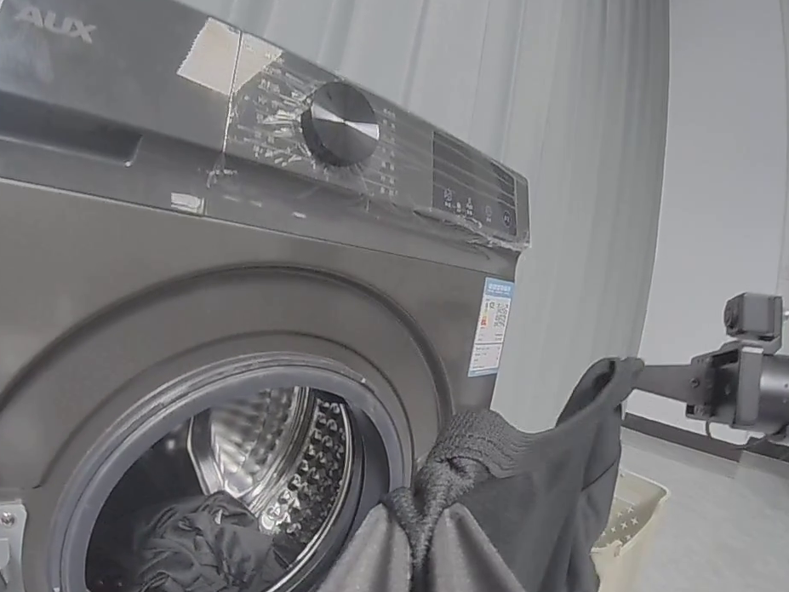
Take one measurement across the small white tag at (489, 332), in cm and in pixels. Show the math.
Actual span ≈ 11.4 cm
Edge pixels: (481, 376), (500, 279)
Apparent span = sqrt((500 - 481)^2 + (376 - 279)^2) = 99 px
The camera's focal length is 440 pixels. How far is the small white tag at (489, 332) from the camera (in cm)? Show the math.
Depth = focal length * actual span / apparent span = 440 * 11.4 / 99 = 50.7 cm
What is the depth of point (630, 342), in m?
2.218
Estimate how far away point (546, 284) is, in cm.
153.2
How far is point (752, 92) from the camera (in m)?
2.006
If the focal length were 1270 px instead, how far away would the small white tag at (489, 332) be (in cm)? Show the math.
Depth = focal length * actual span / apparent span = 1270 * 11.4 / 99 = 146.2 cm
